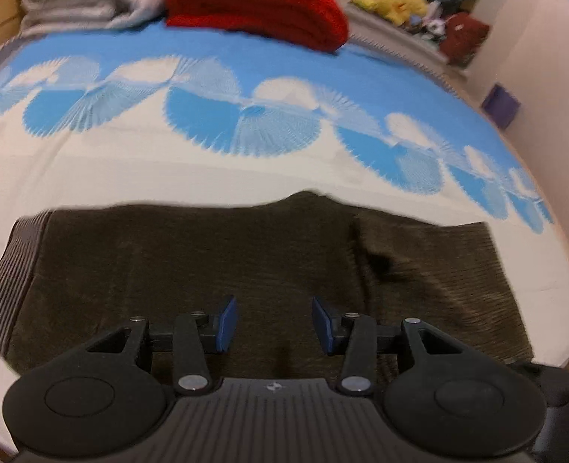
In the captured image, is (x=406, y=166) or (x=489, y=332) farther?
(x=406, y=166)

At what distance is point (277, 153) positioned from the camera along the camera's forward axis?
1.290 feet

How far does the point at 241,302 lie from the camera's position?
23.5 centimetres

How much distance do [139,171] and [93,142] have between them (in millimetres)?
100

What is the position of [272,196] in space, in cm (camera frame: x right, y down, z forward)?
(-1.5, -4.3, 34.0)

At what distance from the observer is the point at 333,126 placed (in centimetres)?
48.7

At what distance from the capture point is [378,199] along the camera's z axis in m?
0.402

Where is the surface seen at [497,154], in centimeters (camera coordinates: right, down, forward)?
(80.2, -29.1, 79.3)

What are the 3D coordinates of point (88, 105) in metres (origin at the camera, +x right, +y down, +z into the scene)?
(-0.321, -0.211, 0.342)

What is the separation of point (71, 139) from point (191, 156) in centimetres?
18.9

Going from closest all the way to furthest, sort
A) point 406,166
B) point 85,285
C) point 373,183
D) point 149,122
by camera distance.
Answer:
point 85,285, point 149,122, point 373,183, point 406,166

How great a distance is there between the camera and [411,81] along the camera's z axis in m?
0.880

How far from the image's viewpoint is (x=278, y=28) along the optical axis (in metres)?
0.677

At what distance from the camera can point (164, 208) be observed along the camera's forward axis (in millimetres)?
249

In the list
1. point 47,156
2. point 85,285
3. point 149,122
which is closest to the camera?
point 85,285

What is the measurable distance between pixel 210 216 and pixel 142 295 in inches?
3.99

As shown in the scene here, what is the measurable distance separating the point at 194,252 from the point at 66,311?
129 mm

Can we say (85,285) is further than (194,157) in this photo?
No

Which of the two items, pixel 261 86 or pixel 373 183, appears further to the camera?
pixel 261 86

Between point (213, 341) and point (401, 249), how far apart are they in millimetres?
246

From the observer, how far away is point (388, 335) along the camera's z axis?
0.284ft

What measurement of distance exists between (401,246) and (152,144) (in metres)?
0.335

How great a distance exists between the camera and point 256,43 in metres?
0.658
